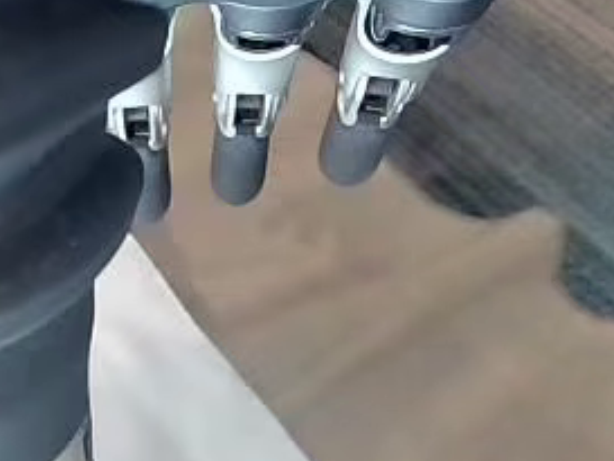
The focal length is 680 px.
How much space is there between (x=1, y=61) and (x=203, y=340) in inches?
12.22

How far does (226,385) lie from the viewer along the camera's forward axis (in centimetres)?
33.5

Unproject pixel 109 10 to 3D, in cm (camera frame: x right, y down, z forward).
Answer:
(-1.7, -1.9, 5.7)

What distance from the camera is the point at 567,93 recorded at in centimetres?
61.2

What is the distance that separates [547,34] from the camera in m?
0.606

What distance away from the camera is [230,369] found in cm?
34.2

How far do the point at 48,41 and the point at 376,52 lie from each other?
109mm

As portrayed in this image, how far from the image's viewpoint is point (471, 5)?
0.126 m

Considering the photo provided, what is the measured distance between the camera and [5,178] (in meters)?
0.051

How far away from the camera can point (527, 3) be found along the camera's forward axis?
1.992 feet

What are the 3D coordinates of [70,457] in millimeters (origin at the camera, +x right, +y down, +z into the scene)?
(-27, 26, 74)

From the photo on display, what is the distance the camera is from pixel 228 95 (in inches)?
7.34

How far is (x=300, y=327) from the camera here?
15.06 inches

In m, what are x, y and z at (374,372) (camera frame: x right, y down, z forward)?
(0.035, 0.077, 0.384)
